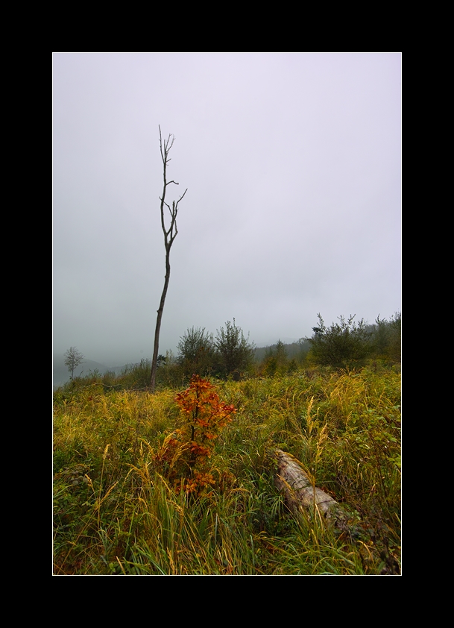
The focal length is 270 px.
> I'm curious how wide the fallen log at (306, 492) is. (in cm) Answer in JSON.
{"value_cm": 30}
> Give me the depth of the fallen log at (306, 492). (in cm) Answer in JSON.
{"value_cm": 247}
